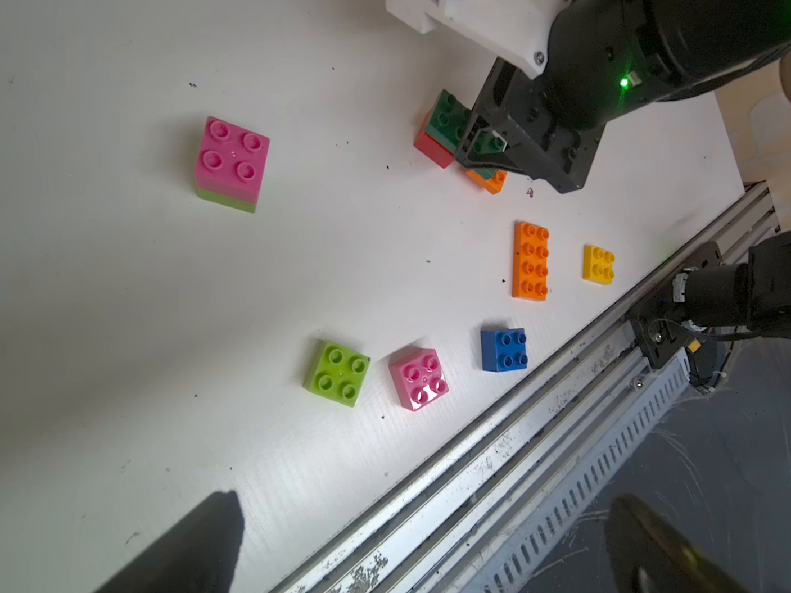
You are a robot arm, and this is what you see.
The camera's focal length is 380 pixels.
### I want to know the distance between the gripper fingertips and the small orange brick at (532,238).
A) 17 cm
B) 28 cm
B

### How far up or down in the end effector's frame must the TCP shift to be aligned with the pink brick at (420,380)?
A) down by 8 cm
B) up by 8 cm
A

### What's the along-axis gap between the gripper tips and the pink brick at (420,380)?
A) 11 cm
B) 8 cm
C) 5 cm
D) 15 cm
D

